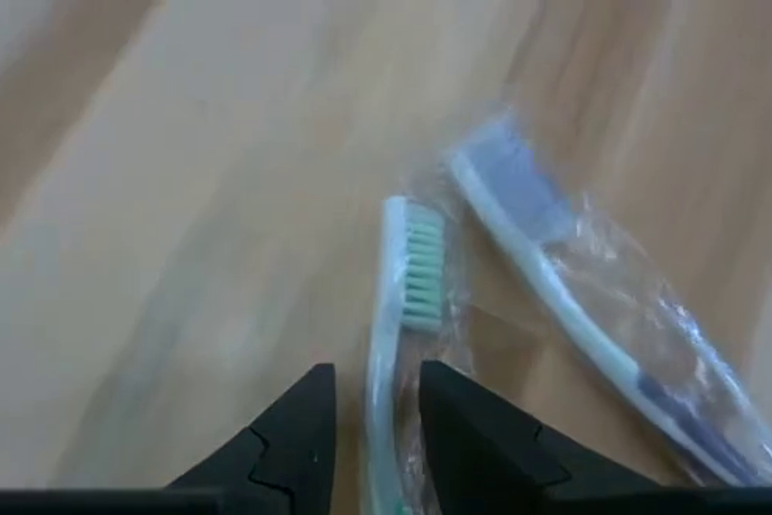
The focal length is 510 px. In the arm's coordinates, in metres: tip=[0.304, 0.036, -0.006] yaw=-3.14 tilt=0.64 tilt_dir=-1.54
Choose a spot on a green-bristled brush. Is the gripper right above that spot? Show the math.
Green-bristled brush: at (412, 267)
Spot straight below the gripper: (383, 374)
Gap right in the picture ≈ 0.007 m
Gap up in the picture ≈ 0.024 m
Picture right, in the arm's axes = (cos(yaw), sin(yaw)) = (cos(-3.14), sin(-3.14)) = (-1.000, -0.002)
Picture up, in the arm's axes = (-sin(yaw), cos(yaw)) = (0.002, -1.000)
Move = gap right · picture right + gap up · picture up = 0.007 · (-1.000, -0.002) + 0.024 · (0.002, -1.000) = (-0.007, -0.024) m
Target = tip + move = (0.304, 0.036) + (-0.007, -0.024) = (0.297, 0.012) m
Length of the move = √((-0.007)² + (-0.024)²) = 0.025 m
Lined up (within 0.02 m)? 0.025 ≥ 0.02, so no
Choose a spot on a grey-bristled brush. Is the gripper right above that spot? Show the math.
Grey-bristled brush: at (568, 312)
Spot straight below the gripper: (383, 374)
Gap right in the picture ≈ 0.043 m
Gap up in the picture ≈ 0.013 m
Picture right, in the arm's axes = (cos(yaw), sin(yaw)) = (cos(-3.14), sin(-3.14)) = (-1.000, -0.002)
Picture up, in the arm's axes = (-sin(yaw), cos(yaw)) = (0.002, -1.000)
Move = gap right · picture right + gap up · picture up = 0.043 · (-1.000, -0.002) + 0.013 · (0.002, -1.000) = (-0.043, -0.013) m
Target = tip + move = (0.304, 0.036) + (-0.043, -0.013) = (0.261, 0.023) m
Length of the move = √((-0.043)² + (-0.013)²) = 0.045 m
Lined up (within 0.02 m)? 0.045 ≥ 0.02, so no
